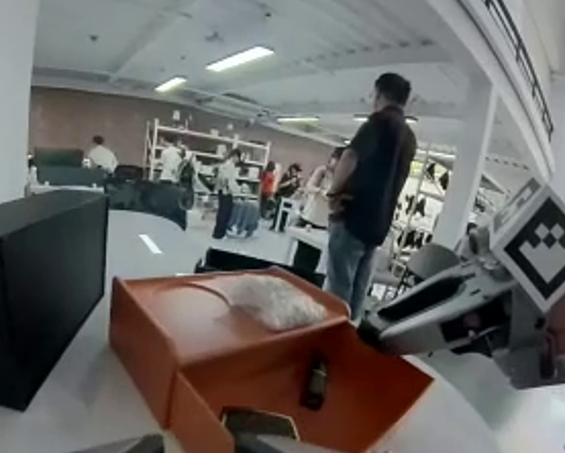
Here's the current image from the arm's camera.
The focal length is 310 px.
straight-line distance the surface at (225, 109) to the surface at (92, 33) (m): 2.2
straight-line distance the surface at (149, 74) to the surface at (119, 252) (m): 4.9
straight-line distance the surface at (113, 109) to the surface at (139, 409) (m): 5.2
